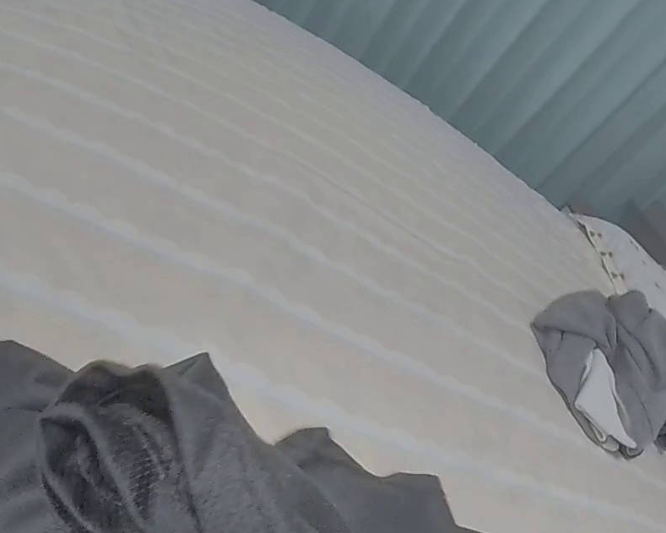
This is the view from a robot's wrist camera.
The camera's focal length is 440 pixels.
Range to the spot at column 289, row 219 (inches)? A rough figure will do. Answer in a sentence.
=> Seen from the camera, the spot at column 289, row 219 lies at a depth of 16 in.
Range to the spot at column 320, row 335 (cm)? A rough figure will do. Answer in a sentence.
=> Looking through the camera, the spot at column 320, row 335 is about 32 cm away.
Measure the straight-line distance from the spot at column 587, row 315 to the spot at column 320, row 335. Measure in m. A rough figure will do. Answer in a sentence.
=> The Euclidean distance from the spot at column 587, row 315 to the spot at column 320, row 335 measures 0.40 m.
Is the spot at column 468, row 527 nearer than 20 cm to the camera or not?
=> No
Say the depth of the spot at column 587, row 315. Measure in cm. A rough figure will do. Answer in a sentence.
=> The range from the camera to the spot at column 587, row 315 is 52 cm.
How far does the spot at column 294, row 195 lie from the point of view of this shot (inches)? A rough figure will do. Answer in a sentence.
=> The camera is separated from the spot at column 294, row 195 by 17 in.
